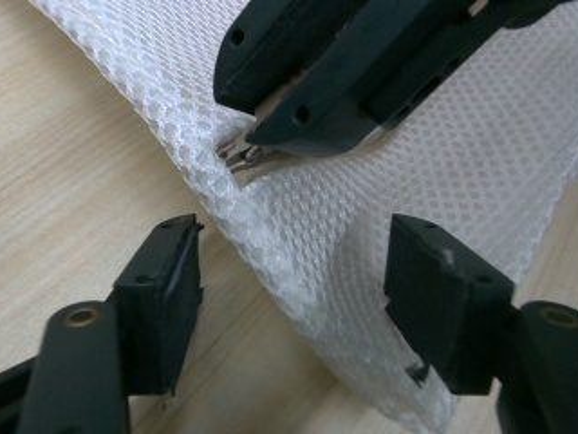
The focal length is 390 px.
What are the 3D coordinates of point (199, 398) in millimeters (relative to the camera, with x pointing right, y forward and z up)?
(-23, 100, -47)

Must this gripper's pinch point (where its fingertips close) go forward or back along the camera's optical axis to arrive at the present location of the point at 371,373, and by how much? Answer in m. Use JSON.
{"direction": "back", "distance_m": 0.024}

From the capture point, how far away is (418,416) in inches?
3.48

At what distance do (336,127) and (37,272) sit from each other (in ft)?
0.29

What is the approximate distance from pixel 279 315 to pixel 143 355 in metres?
0.05

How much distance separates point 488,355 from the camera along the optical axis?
0.07 meters

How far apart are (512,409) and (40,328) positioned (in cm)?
10.5

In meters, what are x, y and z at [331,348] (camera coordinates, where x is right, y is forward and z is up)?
(0.009, 0.089, -0.030)

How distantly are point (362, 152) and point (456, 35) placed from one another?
0.07 meters

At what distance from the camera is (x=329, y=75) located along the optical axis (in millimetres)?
71

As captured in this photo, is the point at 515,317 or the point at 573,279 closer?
the point at 515,317

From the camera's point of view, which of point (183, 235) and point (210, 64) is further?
point (210, 64)

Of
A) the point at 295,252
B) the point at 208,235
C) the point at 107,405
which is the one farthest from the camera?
the point at 208,235

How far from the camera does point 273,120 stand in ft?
0.26

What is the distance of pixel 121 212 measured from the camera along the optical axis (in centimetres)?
11.5

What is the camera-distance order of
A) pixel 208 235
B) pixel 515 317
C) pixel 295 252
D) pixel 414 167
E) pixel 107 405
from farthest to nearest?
pixel 414 167
pixel 208 235
pixel 295 252
pixel 515 317
pixel 107 405

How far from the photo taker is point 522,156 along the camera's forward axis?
14.8 cm

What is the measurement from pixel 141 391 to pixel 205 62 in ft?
0.36

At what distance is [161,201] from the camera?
119mm

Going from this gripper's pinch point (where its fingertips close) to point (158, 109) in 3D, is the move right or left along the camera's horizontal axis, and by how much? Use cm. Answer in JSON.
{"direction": "left", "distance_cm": 3.7}

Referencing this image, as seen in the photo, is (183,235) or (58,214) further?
(58,214)

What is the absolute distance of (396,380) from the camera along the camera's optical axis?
9.0 cm

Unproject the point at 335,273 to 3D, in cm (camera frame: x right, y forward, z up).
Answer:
(1.1, 9.7, -1.4)

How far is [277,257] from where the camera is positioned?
91mm

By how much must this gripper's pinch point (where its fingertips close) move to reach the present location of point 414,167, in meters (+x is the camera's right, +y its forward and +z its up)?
(0.042, 0.027, 0.025)

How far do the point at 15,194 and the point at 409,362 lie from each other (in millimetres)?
116

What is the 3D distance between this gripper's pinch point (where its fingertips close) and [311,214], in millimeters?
11
